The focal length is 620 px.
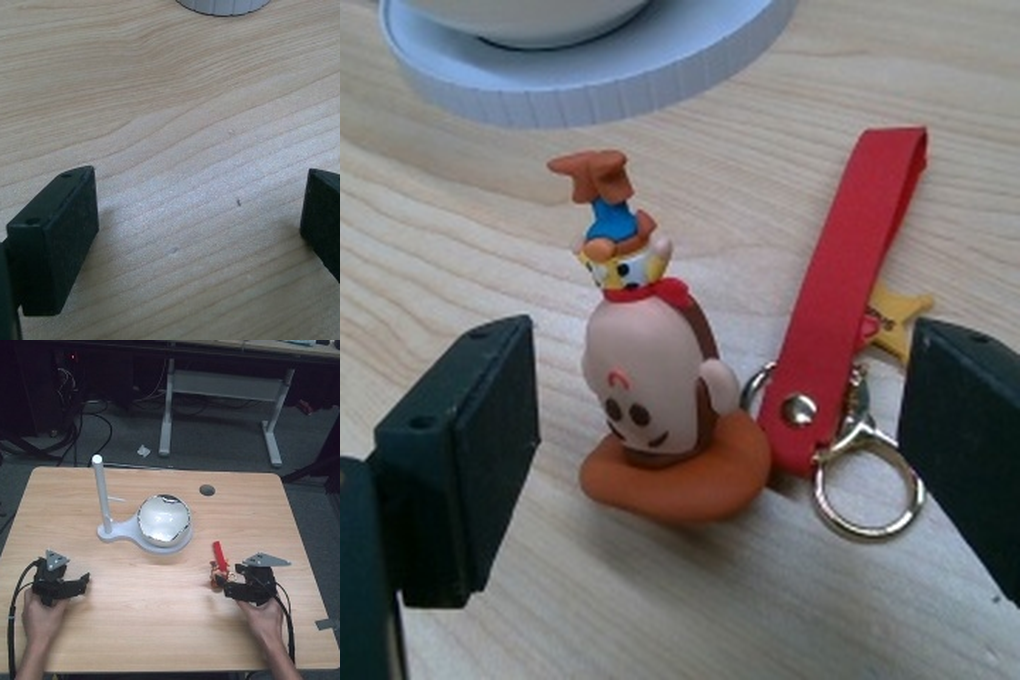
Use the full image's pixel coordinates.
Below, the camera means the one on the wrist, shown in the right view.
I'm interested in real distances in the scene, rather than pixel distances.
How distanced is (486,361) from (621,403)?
1.46 inches

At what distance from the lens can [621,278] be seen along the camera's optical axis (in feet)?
0.31

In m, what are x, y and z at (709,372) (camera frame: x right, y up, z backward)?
(0.005, -0.006, -0.114)

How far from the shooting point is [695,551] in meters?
0.13

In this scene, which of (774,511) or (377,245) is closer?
(774,511)

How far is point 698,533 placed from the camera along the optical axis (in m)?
0.13

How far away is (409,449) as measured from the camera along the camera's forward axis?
68 mm

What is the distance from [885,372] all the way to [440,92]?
0.18m

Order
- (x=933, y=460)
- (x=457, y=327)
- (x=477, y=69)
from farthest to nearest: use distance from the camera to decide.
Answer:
(x=477, y=69)
(x=457, y=327)
(x=933, y=460)

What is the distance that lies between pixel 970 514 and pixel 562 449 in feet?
0.30

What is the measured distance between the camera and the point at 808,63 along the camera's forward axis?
8.49 inches

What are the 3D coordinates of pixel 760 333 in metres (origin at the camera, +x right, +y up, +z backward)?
(0.021, 0.002, -0.159)

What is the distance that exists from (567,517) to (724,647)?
1.70 inches

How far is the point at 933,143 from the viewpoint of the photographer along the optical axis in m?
0.19

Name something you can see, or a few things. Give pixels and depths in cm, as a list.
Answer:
- toy keychain (661, 389): 11.3 cm

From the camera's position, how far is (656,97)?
0.21 meters

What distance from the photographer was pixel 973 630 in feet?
0.39

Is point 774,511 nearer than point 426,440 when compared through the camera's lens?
No
